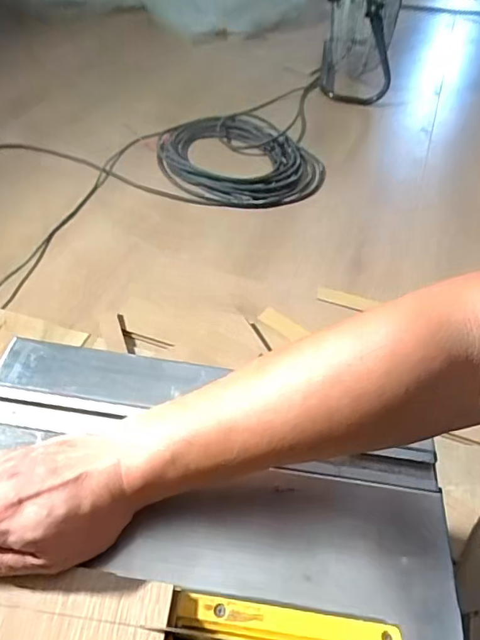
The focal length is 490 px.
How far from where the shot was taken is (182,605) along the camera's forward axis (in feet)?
1.083

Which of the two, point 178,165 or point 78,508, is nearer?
point 78,508

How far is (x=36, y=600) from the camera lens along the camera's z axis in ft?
1.032

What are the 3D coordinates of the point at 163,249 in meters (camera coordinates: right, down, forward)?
(-0.160, -0.145, 1.012)

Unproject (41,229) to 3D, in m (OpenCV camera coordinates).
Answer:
(-0.475, -0.215, 1.164)

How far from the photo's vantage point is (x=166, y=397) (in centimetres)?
43.8

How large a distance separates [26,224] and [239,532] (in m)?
1.006

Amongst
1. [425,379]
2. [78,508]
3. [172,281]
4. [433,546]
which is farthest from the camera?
[172,281]

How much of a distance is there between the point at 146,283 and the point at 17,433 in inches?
22.01

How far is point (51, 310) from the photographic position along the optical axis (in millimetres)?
867

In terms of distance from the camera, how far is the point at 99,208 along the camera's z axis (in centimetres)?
111.3

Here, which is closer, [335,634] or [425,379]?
[425,379]

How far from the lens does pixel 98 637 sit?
0.996 ft

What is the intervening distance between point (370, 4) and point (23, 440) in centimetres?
163.2

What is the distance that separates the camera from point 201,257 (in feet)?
3.221

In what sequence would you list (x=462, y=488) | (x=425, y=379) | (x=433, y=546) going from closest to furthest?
(x=425, y=379), (x=433, y=546), (x=462, y=488)

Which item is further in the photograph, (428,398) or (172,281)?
(172,281)

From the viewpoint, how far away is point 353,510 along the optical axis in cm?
38.7

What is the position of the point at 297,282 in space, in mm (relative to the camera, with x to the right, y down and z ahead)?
(116, -76, 987)

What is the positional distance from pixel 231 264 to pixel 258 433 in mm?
694

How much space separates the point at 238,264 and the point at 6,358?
0.596 meters

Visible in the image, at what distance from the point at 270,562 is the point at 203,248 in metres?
0.732

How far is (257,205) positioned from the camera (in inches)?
45.49
